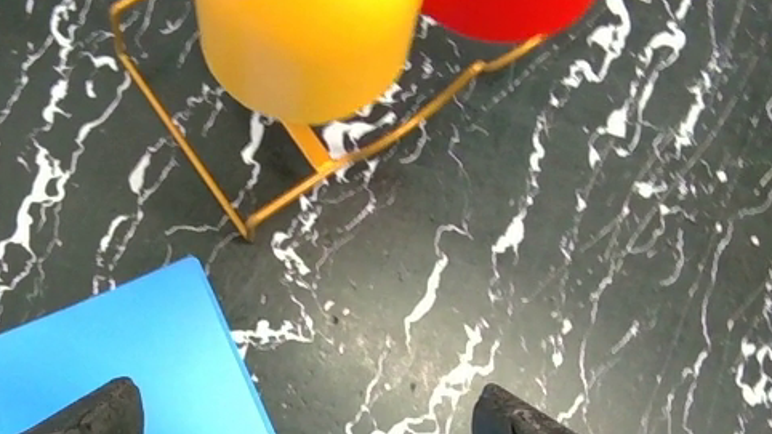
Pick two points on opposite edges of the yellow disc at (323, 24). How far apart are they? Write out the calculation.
Physical size ≈ 7.3 cm
Opposite edges: (199, 24), (414, 24)
Apparent size = 414 − 199 = 215 px
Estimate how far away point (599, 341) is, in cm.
44.8
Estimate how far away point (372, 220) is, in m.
0.447
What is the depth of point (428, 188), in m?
0.452
